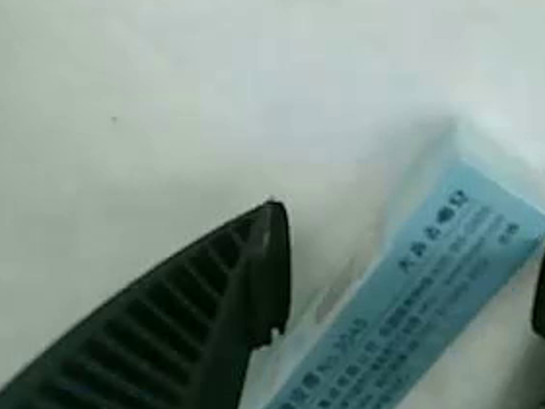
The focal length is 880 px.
Tell me the distance from the viewpoint to the surface at <26, 10>. No need to be exact. Say it as you would aloud. Answer: one hundred forty-three millimetres
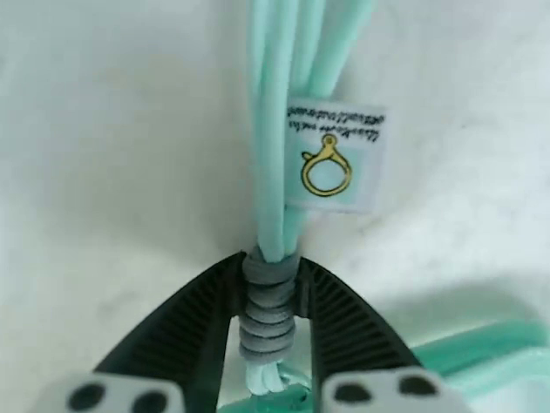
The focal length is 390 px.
Tell me the distance from the viewpoint to the surface at <220, 158>. No need to be exact. Say it as you would aloud. Answer: one hundred thirty-six millimetres
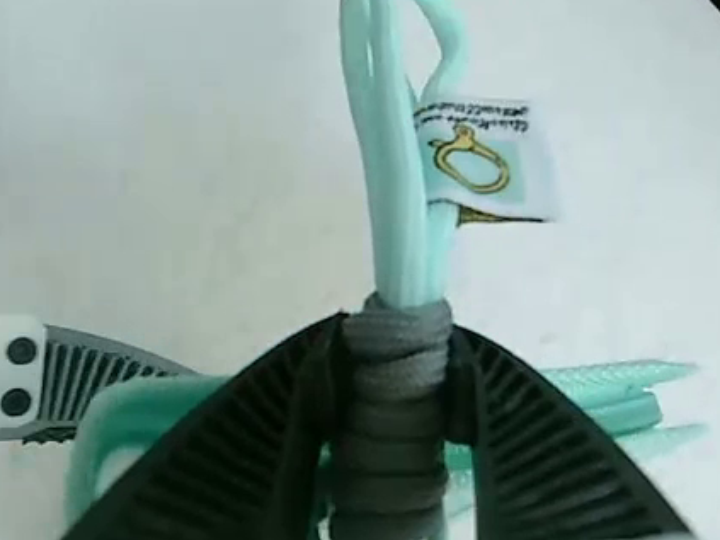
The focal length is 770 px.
Tell me the distance from the viewpoint to the surface at <400, 217>. No need to be exact. Say it as you would aloud. Answer: one hundred twenty-seven millimetres
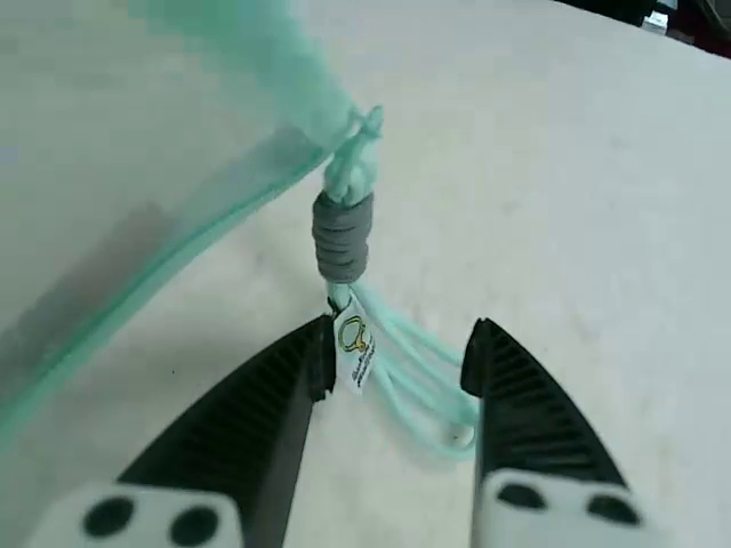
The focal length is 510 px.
Tell me the distance from the viewpoint to the surface at <242, 489>. No need to be exact. Say it as you would aloud. Answer: eighty-five millimetres
